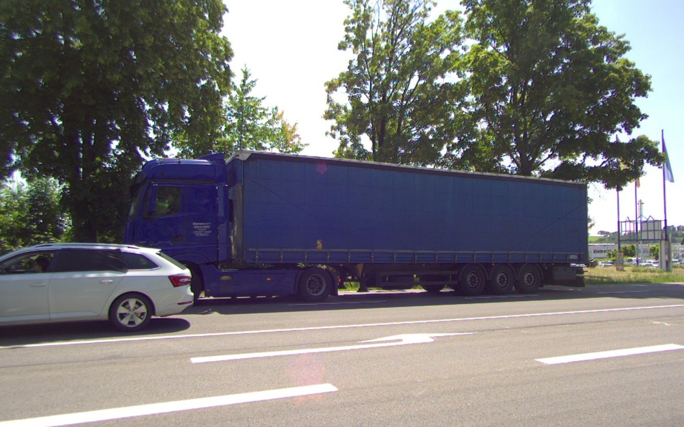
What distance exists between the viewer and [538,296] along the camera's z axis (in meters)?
13.8

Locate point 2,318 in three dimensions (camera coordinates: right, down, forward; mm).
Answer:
(-5336, 1581, 6790)

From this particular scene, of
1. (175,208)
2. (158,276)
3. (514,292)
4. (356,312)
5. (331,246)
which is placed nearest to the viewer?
(158,276)

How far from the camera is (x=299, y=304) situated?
11109 mm

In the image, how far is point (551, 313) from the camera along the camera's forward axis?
9.99 m

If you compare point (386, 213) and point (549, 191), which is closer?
point (386, 213)

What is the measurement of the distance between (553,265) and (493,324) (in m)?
10.3

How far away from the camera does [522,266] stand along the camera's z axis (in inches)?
649

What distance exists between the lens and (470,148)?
83.9ft

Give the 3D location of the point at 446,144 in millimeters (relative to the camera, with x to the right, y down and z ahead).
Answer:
(5906, -3716, 26150)

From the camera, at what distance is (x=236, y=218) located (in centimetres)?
1188

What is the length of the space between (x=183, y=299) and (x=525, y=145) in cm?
2136

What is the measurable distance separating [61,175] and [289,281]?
8937 mm

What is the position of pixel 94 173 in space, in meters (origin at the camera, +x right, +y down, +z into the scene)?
(-8.70, -1.34, 15.55)

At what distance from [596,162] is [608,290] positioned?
12847mm

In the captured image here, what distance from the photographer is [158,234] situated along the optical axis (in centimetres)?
1106

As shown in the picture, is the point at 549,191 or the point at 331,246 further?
the point at 549,191

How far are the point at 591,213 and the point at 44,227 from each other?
23118 millimetres

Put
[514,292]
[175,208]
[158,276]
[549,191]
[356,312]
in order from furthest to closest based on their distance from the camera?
[549,191] → [514,292] → [175,208] → [356,312] → [158,276]

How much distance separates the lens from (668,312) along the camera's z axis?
34.4ft

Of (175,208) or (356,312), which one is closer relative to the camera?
(356,312)

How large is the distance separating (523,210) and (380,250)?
243 inches

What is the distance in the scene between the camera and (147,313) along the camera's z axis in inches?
300
